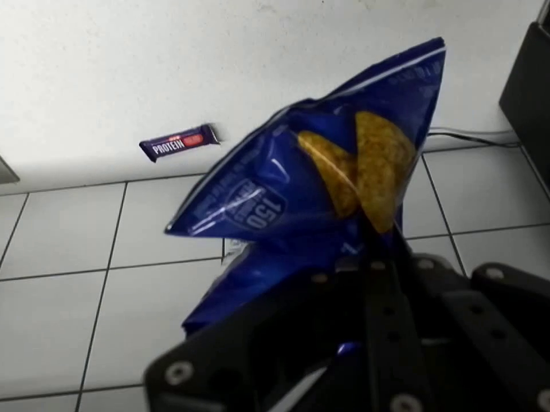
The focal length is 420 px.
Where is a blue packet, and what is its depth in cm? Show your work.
Position in the image: (317, 170)
Opposite edges: (290, 106), (347, 224)
Apparent size = √((347 − 290)² + (224 − 106)²) = 131 px
Actual size ≈ 4.8 cm
Distance from the camera = focal length × actual size / apparent size = 420 × 4.8 / 131 = 15.4 cm
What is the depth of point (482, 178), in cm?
83.0
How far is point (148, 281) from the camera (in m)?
0.718
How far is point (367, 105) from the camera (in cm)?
15.4
